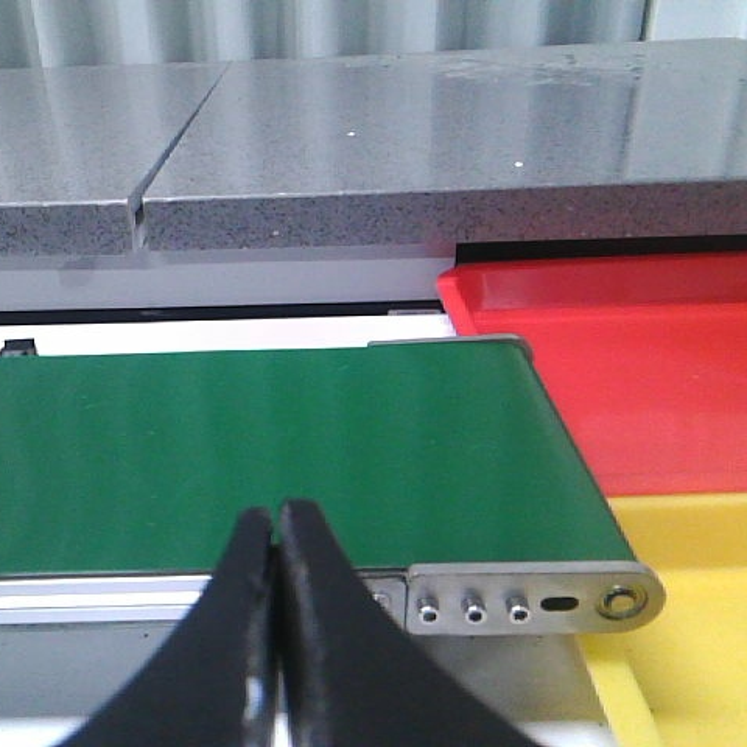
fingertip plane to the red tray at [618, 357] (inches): 14.4
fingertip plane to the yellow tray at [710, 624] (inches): 6.1
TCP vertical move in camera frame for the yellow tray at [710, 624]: down
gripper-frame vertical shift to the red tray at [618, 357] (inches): 4.1 down
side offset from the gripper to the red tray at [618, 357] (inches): 8.5 right
